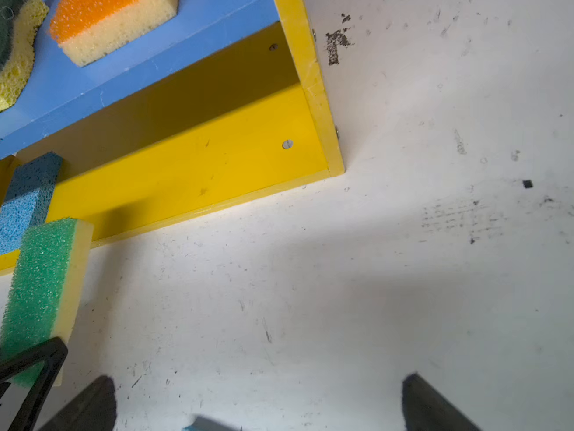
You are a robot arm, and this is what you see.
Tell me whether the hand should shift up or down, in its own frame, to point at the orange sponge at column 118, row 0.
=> up
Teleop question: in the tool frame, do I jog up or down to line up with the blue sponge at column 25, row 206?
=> down
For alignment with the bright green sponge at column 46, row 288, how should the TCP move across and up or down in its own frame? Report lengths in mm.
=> left 158 millimeters and down 56 millimeters
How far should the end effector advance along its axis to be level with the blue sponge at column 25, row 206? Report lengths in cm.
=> approximately 27.9 centimeters
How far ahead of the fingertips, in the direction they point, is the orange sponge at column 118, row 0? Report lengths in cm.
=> approximately 11.6 centimeters
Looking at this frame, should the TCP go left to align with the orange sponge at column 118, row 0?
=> yes
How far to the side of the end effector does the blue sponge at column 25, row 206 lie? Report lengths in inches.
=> left 11.4 inches
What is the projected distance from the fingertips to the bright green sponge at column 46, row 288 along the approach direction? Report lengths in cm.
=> approximately 11.7 centimeters
